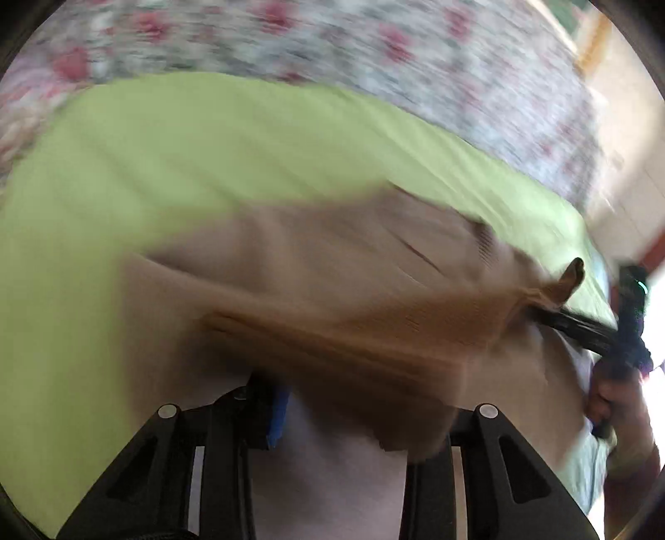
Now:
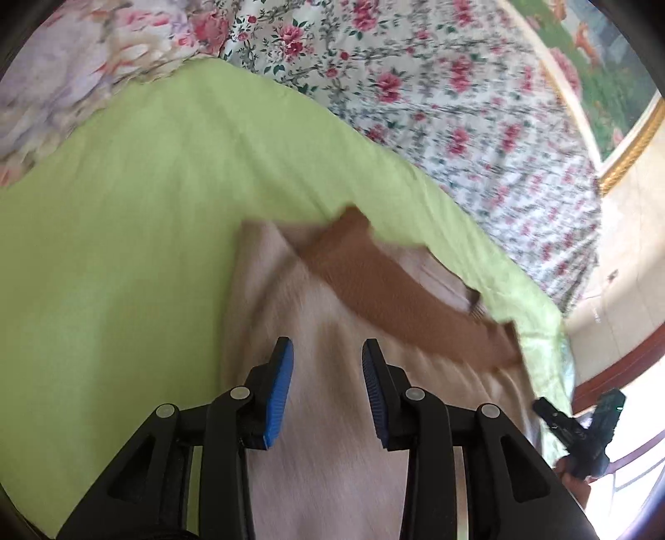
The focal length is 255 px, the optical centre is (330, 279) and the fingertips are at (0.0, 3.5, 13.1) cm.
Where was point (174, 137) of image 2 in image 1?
[57, 197]
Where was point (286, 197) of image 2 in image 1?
[182, 201]
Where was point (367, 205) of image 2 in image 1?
[297, 163]
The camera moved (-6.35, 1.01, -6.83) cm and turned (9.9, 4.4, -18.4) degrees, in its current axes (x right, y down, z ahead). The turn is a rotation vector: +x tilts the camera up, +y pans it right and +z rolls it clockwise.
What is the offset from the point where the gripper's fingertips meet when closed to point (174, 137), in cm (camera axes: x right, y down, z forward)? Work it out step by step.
Match in image 1: (57, 197)
Lens distortion: too large to triangulate
Estimated depth: about 18.0 cm
Right of the camera: about -14.7 cm
Down from the camera: about -13.3 cm
From the fingertips = (right, down, depth) - fingertips = (-14.7, -13.3, 18.0) - (0.0, 3.5, 13.1) = (-14.7, -16.8, 4.9) cm
Is that point where the fingertips would close? no
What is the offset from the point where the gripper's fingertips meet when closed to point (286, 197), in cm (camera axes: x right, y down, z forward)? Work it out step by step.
Match in image 1: (182, 201)
Lens distortion: too large to triangulate
Estimated depth: about 22.9 cm
Right of the camera: about -4.1 cm
Down from the camera: about -7.7 cm
From the fingertips = (right, down, depth) - fingertips = (-4.1, -7.7, 22.9) - (0.0, 3.5, 13.1) = (-4.1, -11.2, 9.8) cm
Is that point where the fingertips would close? no
